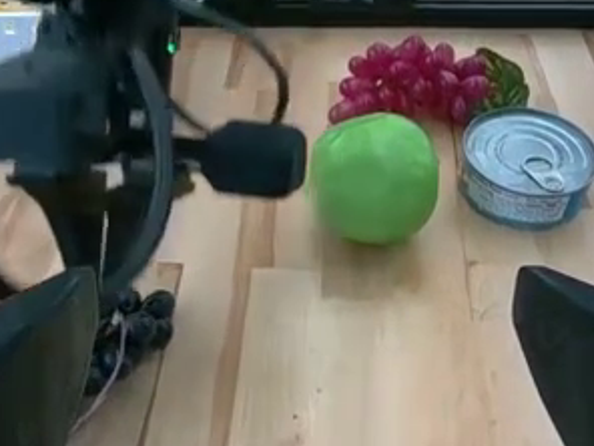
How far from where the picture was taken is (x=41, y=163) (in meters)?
0.241

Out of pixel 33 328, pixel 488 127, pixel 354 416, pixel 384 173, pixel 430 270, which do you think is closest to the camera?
pixel 33 328

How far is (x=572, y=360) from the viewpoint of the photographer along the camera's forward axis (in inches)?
3.74

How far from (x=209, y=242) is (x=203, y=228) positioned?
13 millimetres

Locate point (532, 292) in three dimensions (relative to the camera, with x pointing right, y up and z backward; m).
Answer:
(0.037, -0.011, -0.105)

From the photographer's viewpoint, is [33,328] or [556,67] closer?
[33,328]

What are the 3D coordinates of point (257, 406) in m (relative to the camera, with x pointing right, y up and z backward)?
(-0.022, -0.097, -0.353)

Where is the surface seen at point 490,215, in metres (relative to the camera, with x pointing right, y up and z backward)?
(0.126, 0.005, -0.438)

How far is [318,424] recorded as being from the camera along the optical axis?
13.64 inches

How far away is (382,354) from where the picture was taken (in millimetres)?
373

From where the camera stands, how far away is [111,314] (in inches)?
13.90

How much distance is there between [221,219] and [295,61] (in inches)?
7.61

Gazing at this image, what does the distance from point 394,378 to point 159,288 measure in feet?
0.493

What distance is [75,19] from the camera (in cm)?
26.2

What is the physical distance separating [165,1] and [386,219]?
0.182 m

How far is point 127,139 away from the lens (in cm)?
27.2

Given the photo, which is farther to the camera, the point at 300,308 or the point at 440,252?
the point at 440,252

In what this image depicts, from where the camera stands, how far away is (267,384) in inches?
14.21

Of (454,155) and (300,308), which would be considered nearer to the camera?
(300,308)

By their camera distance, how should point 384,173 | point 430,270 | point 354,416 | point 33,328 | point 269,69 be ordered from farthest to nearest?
1. point 269,69
2. point 430,270
3. point 384,173
4. point 354,416
5. point 33,328

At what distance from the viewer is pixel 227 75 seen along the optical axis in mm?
553

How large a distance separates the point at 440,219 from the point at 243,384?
0.173 metres

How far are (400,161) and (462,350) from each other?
11.1 cm
